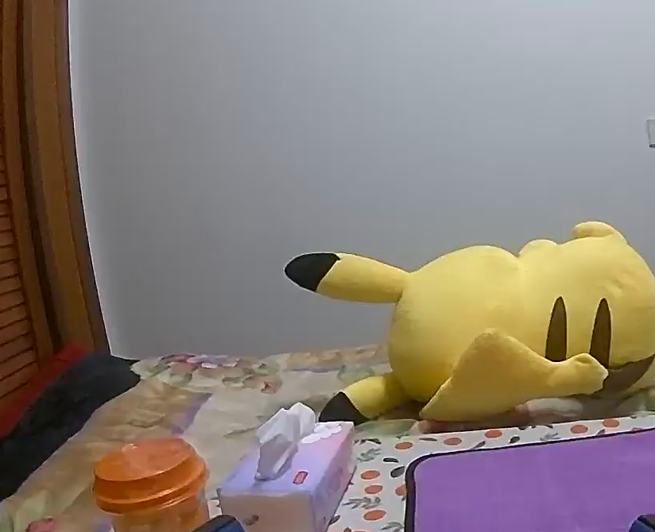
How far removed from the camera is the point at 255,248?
1898 mm

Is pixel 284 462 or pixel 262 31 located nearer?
pixel 284 462

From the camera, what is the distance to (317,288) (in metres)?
0.792

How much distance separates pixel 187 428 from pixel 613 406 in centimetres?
59.3

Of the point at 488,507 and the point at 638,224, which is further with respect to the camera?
the point at 638,224

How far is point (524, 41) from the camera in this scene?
1667 mm

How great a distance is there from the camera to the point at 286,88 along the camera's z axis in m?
1.818

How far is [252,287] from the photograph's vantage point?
191.6cm

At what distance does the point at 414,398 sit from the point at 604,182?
1213 mm

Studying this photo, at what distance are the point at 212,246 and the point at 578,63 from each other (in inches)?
50.57

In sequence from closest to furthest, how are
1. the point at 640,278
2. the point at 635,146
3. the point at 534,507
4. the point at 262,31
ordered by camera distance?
the point at 534,507 < the point at 640,278 < the point at 635,146 < the point at 262,31

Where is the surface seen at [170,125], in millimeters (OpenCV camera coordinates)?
(-532, -479, 1905)

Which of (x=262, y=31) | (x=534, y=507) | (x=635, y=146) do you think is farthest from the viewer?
(x=262, y=31)

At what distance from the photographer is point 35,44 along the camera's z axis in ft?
5.663

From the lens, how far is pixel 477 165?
1.737m

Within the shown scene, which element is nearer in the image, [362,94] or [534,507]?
[534,507]

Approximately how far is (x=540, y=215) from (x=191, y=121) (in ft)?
3.768

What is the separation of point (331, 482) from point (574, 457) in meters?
0.249

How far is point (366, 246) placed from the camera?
1.832 m

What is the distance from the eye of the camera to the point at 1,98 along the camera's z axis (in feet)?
2.888

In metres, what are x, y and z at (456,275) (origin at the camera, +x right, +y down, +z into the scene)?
(0.167, 0.011, 0.760)

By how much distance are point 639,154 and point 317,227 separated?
3.365 ft

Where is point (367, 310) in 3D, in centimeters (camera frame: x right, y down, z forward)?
(12.6, 13.8, 185.5)
